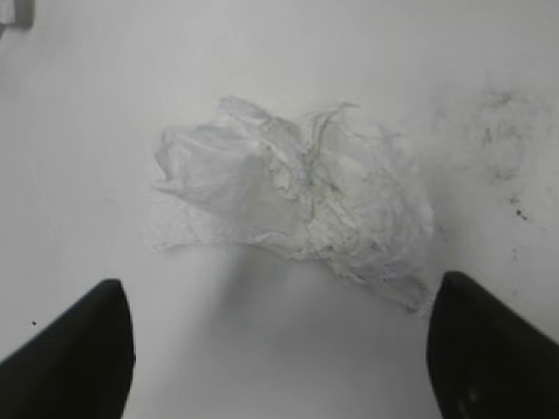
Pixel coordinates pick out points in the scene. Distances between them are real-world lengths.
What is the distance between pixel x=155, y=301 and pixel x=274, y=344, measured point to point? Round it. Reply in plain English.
That's roughly 5 cm.
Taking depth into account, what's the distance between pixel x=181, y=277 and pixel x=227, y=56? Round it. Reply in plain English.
That's roughly 8 cm.
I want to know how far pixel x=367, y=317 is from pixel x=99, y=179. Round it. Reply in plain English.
roughly 11 cm
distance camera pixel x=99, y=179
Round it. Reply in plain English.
Somewhere near 21 cm.
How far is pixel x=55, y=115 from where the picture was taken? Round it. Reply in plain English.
21 cm from the camera.
